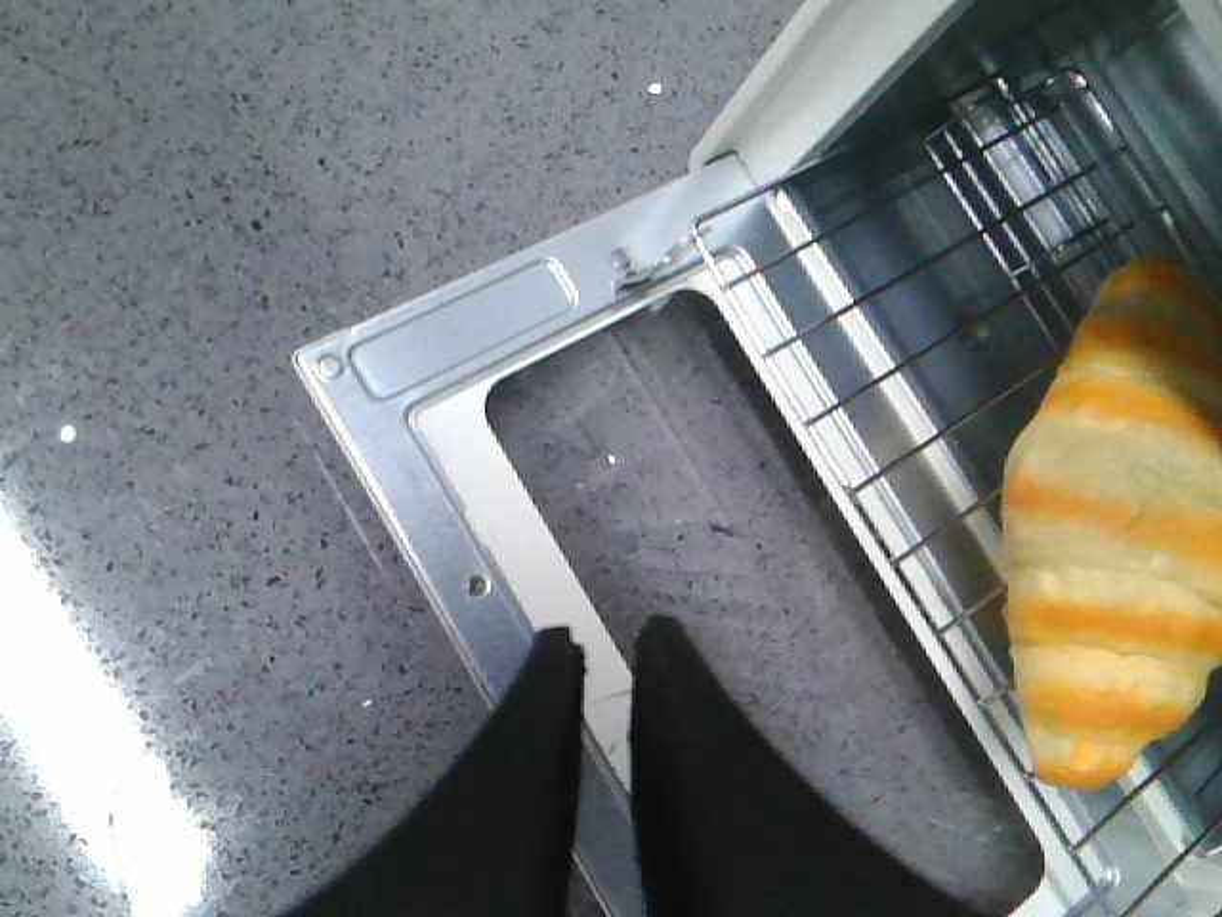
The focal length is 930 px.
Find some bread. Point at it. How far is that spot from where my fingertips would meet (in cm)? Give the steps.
Where the fingertips would meet: pixel (623, 692), depth: about 11.7 cm
Bread: pixel (1114, 469), depth: about 25.3 cm
Ahead = object depth - fingertip depth = 25.3 - 11.7 = 13.6 cm
Right of the fingertips: about 13.2 cm
Down from the fingertips: about -2.4 cm
Total distance = sqrt(ahead^2 + right^2 + down^2) = sqrt(13.6^2 + 13.2^2 + (-2.4)^2) = 19.1 cm
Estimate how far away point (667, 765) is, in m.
0.097
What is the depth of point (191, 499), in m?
0.287
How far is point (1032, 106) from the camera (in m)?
0.365
